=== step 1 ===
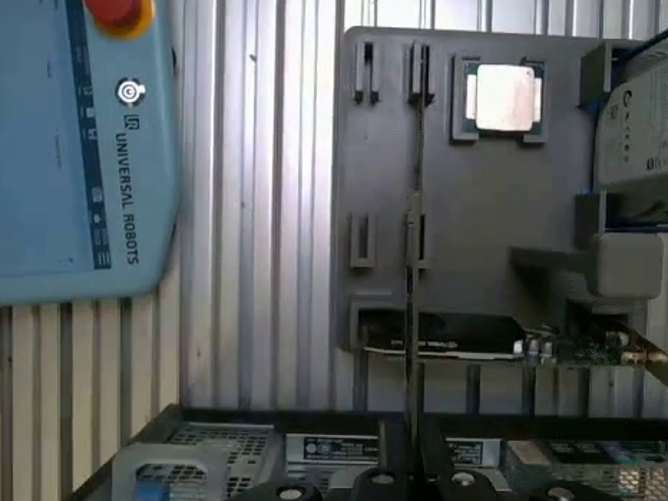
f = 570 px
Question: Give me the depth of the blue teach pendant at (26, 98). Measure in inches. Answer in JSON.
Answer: {"value_in": 13.9}

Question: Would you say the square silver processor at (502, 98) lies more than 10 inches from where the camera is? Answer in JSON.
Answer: {"value": true}

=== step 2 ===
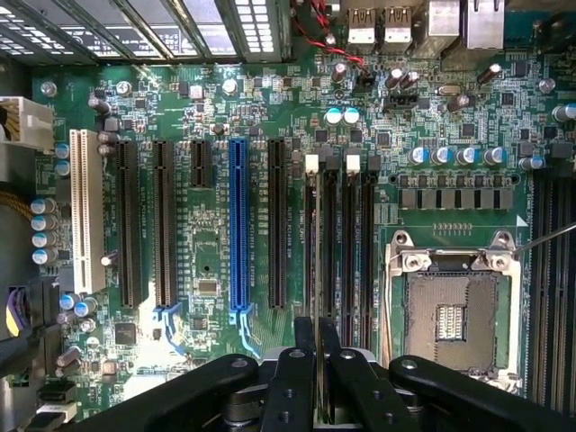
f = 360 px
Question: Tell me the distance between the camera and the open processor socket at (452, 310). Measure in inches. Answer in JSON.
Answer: {"value_in": 7.6}

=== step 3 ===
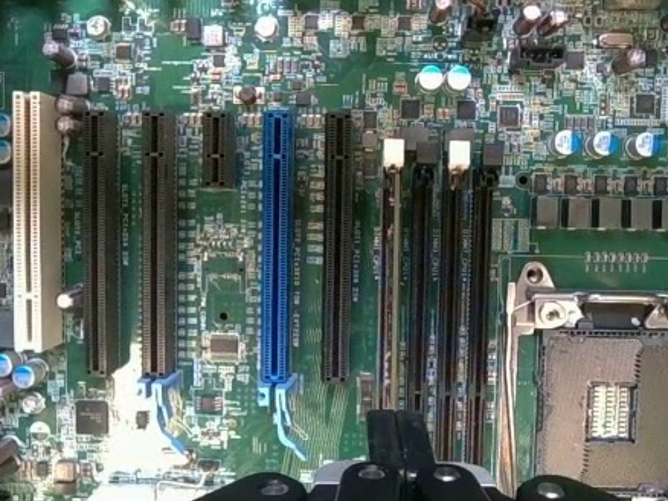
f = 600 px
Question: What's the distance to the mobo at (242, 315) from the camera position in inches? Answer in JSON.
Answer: {"value_in": 8.3}

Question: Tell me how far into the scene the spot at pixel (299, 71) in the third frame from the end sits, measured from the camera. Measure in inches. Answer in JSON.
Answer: {"value_in": 15.2}

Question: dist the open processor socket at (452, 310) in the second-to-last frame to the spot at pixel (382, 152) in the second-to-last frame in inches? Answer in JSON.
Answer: {"value_in": 3.7}

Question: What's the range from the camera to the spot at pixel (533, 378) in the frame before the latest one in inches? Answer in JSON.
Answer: {"value_in": 7.7}

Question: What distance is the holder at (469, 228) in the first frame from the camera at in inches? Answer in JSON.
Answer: {"value_in": 14.9}

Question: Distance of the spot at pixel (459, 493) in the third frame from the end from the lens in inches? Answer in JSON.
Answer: {"value_in": 4.0}

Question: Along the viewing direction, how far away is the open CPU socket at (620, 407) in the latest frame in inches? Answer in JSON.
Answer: {"value_in": 8.0}

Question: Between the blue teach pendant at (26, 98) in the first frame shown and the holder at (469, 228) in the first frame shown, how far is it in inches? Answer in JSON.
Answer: {"value_in": 11.4}

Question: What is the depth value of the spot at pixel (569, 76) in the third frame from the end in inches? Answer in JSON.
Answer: {"value_in": 14.8}

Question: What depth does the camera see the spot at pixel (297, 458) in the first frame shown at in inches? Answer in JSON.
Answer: {"value_in": 14.7}

